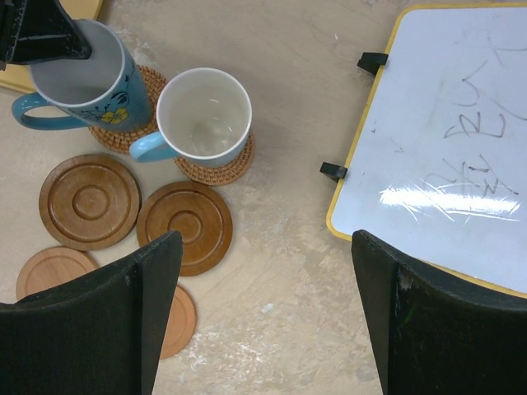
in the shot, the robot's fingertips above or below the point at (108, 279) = above
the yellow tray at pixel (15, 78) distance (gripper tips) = 39.9 cm
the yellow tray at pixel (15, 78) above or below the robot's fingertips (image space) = above
